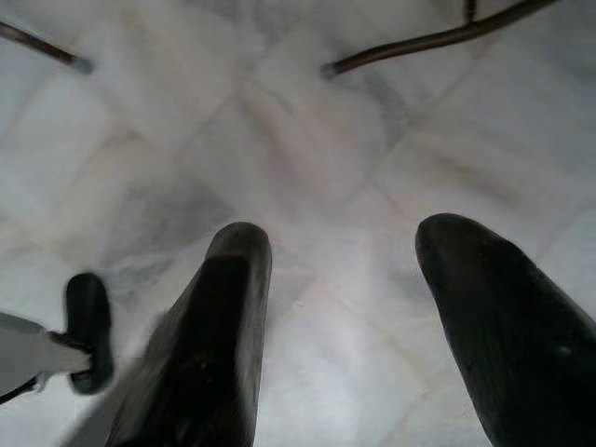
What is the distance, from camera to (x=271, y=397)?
0.633 m

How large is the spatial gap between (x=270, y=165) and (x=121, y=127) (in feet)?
0.881

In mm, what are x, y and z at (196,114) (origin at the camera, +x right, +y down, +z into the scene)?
(-184, -180, 668)

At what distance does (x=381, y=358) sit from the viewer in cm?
64.7

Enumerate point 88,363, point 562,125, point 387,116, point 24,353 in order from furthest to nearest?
point 562,125 > point 387,116 > point 88,363 > point 24,353

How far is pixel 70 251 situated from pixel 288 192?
15.12 inches

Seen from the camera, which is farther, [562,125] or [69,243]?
[562,125]

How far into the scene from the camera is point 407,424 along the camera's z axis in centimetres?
64.0

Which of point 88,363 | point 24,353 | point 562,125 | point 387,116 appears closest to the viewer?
point 24,353

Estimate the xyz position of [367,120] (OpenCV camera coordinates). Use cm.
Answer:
(12.1, -17.2, 68.4)

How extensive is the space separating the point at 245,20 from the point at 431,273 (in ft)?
2.350

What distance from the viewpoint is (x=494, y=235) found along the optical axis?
87mm

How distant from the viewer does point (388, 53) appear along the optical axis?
1.971ft

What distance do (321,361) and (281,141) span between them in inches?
15.29

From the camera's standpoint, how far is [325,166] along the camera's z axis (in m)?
0.671

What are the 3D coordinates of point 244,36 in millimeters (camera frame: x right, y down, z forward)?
(-102, -325, 688)

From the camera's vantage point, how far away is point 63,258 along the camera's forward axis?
636mm

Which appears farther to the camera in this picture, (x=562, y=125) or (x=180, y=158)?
(x=562, y=125)

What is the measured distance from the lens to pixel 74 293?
0.625 m

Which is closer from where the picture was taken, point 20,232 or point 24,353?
point 24,353

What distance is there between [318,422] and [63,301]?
0.475 m

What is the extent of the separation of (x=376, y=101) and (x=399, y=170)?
13.5cm

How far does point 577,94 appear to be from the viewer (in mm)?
866
